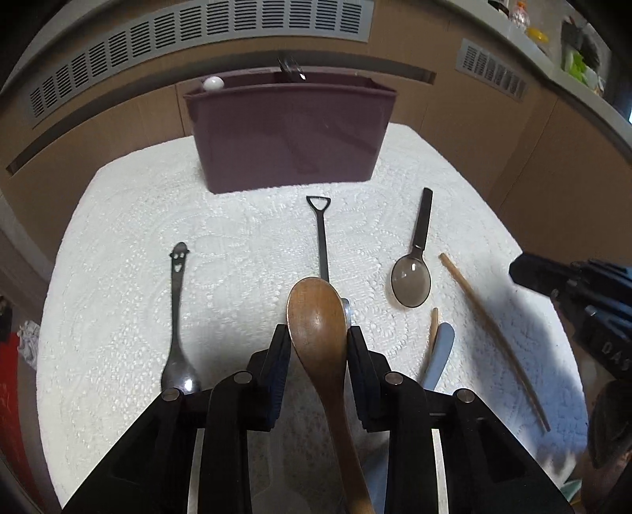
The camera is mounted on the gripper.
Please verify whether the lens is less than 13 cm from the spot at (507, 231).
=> No
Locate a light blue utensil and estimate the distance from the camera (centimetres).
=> (438, 359), 14.4 cm
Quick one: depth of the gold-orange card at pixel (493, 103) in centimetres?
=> Can't see any gold-orange card
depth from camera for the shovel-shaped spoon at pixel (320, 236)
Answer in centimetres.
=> 19.5 cm
